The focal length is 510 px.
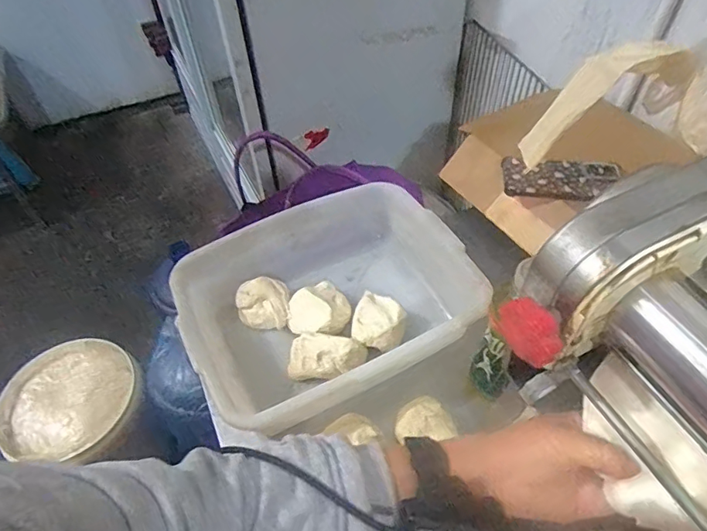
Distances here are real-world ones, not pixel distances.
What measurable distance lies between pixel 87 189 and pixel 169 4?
2.586 ft

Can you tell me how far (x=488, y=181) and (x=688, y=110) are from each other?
1.268 feet

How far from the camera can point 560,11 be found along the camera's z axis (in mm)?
961

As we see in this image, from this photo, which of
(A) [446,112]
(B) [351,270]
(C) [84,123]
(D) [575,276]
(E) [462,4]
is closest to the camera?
(D) [575,276]

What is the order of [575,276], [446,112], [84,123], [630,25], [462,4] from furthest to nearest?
[84,123] > [446,112] > [462,4] > [630,25] > [575,276]

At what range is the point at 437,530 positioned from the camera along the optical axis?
12.60 inches

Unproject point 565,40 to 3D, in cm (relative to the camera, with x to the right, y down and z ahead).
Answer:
(40.2, -42.7, 96.4)

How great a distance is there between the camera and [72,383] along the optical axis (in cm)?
116.5

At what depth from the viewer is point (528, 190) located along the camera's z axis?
2.355 ft

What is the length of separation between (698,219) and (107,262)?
2.11m

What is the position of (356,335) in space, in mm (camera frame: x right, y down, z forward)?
(4, 89, 649)

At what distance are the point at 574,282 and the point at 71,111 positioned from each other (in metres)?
2.57

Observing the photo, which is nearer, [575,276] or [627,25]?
[575,276]

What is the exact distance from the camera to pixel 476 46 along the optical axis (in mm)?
1212

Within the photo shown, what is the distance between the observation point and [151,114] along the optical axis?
224.9cm

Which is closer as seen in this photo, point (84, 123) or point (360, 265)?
point (360, 265)

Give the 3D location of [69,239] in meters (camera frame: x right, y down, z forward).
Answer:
(-1.095, -0.100, 1.957)

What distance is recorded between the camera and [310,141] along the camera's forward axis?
1.24 metres

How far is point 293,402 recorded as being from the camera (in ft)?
1.74

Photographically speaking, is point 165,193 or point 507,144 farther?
point 165,193

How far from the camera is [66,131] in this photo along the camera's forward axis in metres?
2.00

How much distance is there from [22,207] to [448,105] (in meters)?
1.52

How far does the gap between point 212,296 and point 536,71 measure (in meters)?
0.82
